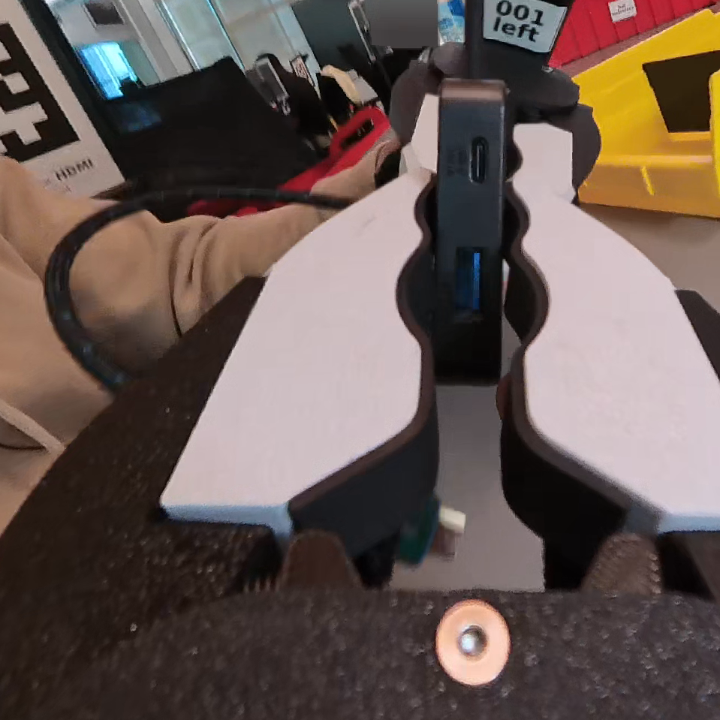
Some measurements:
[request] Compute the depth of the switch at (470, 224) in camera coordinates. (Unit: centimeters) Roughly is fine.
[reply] Approximately 11cm.
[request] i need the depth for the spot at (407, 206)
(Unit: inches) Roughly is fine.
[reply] It's 4in away.
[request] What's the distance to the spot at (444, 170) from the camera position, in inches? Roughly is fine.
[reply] I'd say 4in.
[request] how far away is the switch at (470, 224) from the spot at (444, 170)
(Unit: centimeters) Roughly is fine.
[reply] Approximately 1cm.
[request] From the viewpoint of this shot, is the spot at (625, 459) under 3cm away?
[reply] Nope
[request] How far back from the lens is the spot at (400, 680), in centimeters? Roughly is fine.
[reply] It's about 5cm away.
